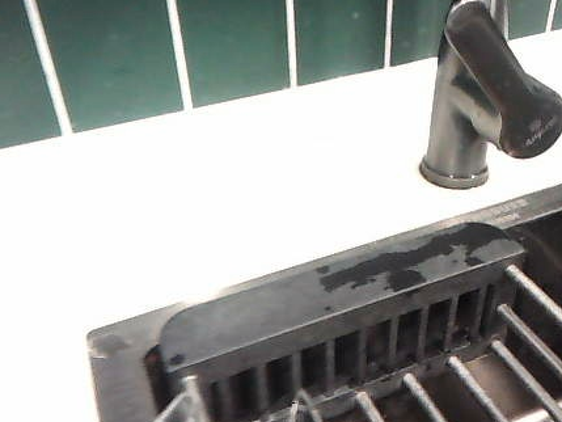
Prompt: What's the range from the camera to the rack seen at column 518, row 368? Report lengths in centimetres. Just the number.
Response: 36.0

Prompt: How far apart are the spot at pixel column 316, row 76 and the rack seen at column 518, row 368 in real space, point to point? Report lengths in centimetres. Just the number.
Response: 23.4

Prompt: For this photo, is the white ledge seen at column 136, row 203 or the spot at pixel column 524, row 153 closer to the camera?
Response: spot at pixel column 524, row 153

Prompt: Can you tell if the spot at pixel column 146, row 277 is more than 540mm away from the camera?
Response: Nope.

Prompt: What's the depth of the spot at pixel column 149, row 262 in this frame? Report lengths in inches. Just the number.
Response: 14.2

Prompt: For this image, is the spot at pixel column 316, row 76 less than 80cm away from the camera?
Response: Yep.

